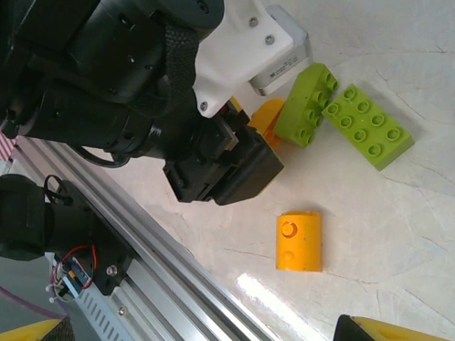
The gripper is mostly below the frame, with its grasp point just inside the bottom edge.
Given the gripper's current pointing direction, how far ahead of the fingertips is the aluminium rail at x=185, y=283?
230 millimeters.
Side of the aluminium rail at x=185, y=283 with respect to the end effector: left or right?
Left.
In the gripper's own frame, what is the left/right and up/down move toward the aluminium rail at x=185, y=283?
Left: 16 millimeters; down: 170 millimeters.
